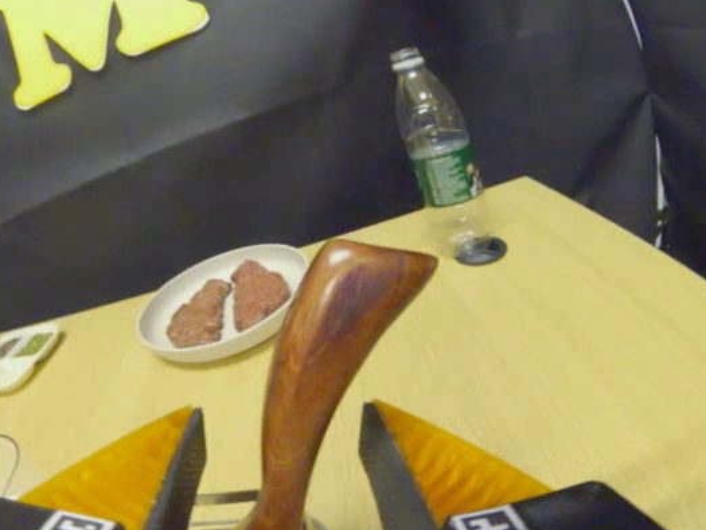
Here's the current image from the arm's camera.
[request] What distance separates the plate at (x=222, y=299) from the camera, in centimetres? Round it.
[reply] That's 45 centimetres.
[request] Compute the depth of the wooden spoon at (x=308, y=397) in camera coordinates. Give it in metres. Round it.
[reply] The wooden spoon at (x=308, y=397) sits about 0.10 metres away.
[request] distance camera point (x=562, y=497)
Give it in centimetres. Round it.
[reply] About 8 centimetres from the camera.
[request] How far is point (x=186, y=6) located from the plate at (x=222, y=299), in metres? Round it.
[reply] 0.47 metres or so.
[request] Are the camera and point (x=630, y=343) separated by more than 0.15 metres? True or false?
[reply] True
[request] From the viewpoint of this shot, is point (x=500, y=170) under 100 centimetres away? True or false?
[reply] True
